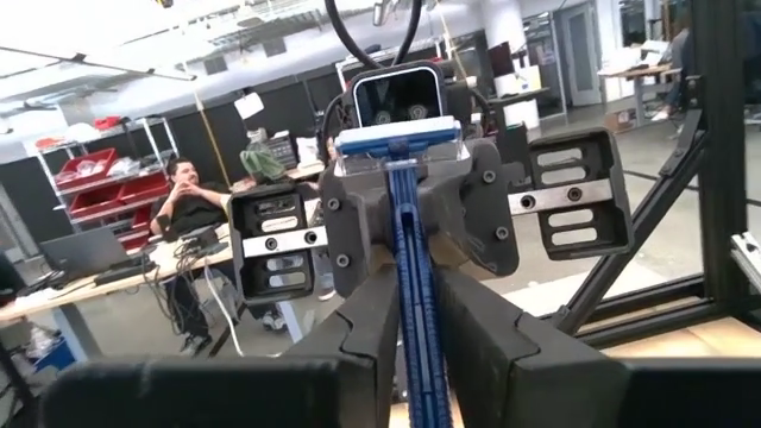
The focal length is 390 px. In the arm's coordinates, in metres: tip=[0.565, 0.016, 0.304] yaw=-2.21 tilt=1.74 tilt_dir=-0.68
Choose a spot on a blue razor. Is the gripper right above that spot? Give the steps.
Blue razor: pixel (410, 255)
Going straight down, the gripper lands at: (419, 284)
Gap right in the picture ≈ 0.001 m
Gap up in the picture ≈ -0.006 m (measured parallel to the ground, though from here the point appears above the landing spot)
Picture right, in the arm's axes = (cos(yaw), sin(yaw)) = (cos(-2.21), sin(-2.21)) = (-0.597, -0.803)
Picture up, in the arm's axes = (-sin(yaw), cos(yaw)) = (0.803, -0.597)
Move = gap right × picture right + gap up × picture up = 0.001 × (-0.597, -0.803) + (-0.006) × (0.803, -0.597) = (-0.005, 0.003) m
New position = tip + move = (0.565, 0.016) + (-0.005, 0.003) = (0.560, 0.019) m
Distance to move = √((-0.005)² + 0.003²) = 0.006 m
Lined up (within 0.02 m)? 0.006 < 0.02, so yes
